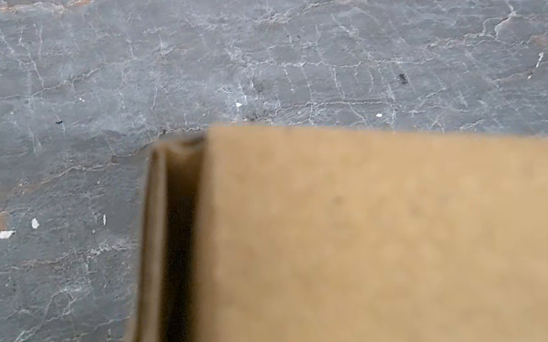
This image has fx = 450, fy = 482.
measured depth of the surface at (x=241, y=3): 33 cm.
the surface at (x=440, y=31) depth value: 37 cm.
distance the surface at (x=166, y=14) to the surface at (x=273, y=33): 7 cm.
measured depth of the surface at (x=242, y=65): 30 cm.
